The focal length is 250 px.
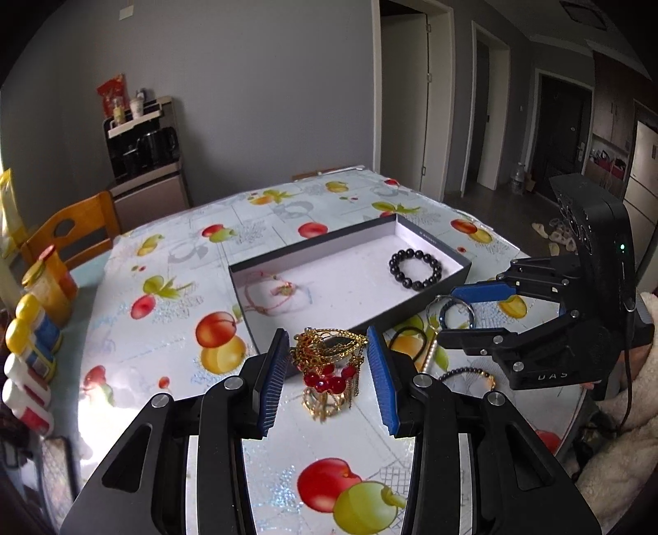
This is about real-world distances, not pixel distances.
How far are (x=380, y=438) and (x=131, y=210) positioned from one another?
1.177m

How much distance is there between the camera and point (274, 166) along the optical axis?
142.6 cm

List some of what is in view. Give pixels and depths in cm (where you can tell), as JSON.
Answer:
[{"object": "black hair tie", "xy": [407, 341]}, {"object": "fruit-print tablecloth", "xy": [184, 263], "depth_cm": 40.5}, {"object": "silver wire bangle", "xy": [450, 312]}, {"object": "dark shallow box", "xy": [431, 289], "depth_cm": 28.4}, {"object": "wooden chair", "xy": [69, 233]}, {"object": "pink cord bracelet", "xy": [267, 294]}]

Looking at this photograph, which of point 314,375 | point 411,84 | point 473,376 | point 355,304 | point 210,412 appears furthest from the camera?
point 411,84

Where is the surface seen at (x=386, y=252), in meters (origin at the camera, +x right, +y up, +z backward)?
(0.092, 0.032, -0.400)

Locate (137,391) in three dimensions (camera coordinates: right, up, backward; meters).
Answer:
(-0.227, -0.142, -0.212)

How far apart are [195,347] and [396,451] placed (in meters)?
0.250

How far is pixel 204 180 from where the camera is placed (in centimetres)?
125.5

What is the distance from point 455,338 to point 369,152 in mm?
1789

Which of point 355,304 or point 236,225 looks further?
point 236,225

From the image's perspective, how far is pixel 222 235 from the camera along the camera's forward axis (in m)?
0.471

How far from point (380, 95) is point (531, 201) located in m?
2.654

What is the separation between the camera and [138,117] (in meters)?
0.764

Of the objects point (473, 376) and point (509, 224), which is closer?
point (473, 376)

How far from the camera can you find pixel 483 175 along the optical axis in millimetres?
2764

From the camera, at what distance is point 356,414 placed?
0.685 ft

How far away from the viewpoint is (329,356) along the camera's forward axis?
0.122m

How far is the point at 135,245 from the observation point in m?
0.467
